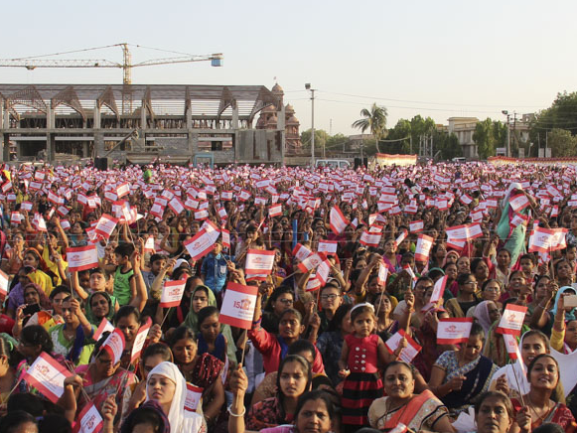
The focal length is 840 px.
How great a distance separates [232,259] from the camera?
12144mm

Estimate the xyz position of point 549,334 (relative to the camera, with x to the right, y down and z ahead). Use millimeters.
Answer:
(2111, 952, 6853)

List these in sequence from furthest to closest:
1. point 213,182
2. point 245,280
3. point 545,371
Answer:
1. point 213,182
2. point 245,280
3. point 545,371

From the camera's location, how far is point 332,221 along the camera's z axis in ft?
40.7

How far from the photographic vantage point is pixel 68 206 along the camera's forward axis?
18483mm

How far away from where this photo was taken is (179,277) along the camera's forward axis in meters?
7.73

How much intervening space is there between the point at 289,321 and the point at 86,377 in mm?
1503

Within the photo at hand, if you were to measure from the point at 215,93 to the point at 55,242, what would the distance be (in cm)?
5770

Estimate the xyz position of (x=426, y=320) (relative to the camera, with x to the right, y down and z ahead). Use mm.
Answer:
(1076, 810, 6587)

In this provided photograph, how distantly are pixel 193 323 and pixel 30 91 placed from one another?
6370 cm

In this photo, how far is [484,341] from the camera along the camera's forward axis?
630cm

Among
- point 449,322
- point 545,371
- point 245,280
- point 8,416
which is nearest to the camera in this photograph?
point 8,416

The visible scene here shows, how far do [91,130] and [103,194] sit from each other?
147 feet

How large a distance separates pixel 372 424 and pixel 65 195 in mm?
15498

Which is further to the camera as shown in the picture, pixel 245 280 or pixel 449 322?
pixel 245 280

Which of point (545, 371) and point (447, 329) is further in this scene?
point (447, 329)

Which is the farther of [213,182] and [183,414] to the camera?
[213,182]

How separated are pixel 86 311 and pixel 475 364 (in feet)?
11.2

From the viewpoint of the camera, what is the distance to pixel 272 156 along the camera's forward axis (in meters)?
63.4

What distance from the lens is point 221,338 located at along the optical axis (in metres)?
5.97

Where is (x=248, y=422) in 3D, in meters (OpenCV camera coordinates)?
(-0.22, 1.13, 4.61)

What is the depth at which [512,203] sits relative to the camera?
12718mm

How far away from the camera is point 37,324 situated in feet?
20.1
